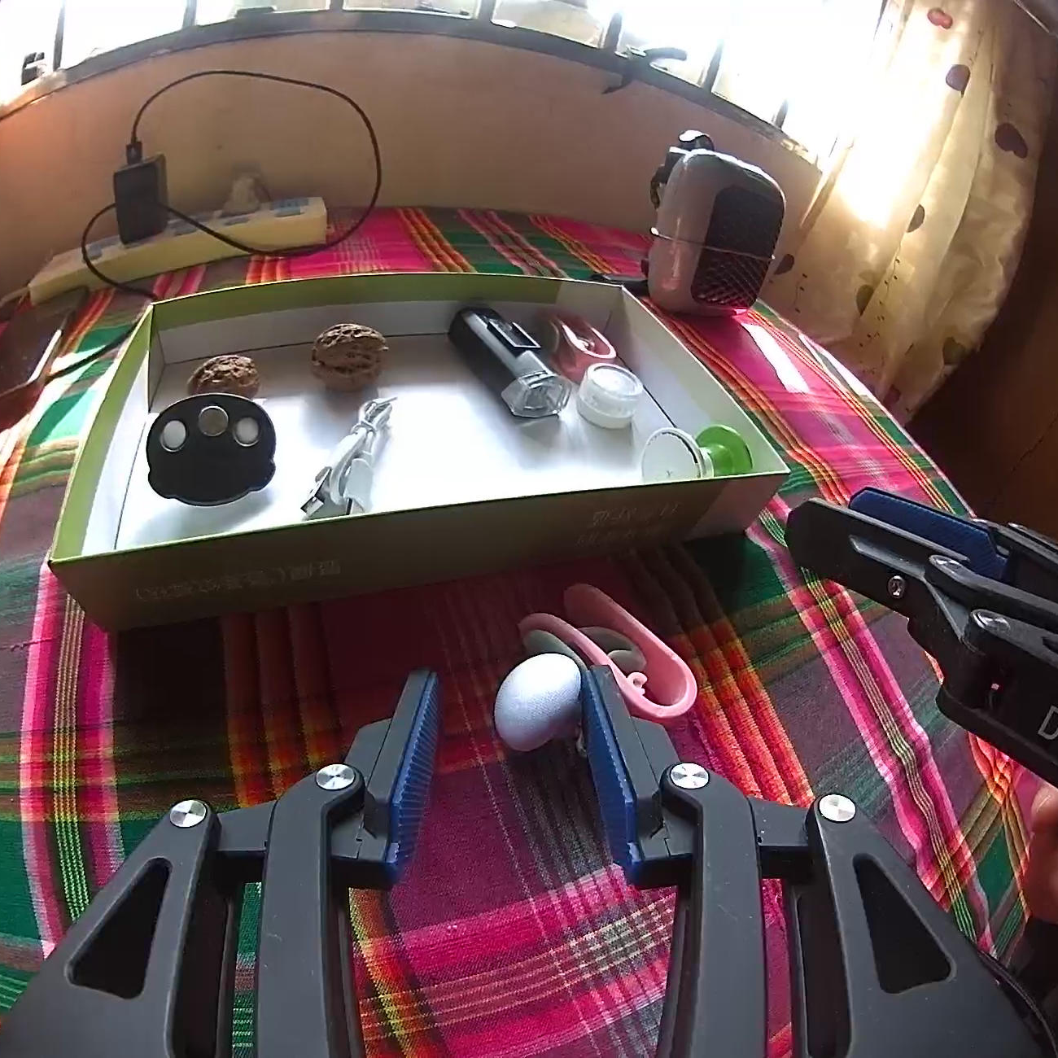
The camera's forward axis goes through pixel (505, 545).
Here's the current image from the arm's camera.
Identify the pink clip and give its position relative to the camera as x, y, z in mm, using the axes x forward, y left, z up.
230, -35, 106

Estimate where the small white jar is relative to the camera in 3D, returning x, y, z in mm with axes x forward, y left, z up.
201, -43, 66

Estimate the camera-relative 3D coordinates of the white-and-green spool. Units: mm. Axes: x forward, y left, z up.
160, -64, 34

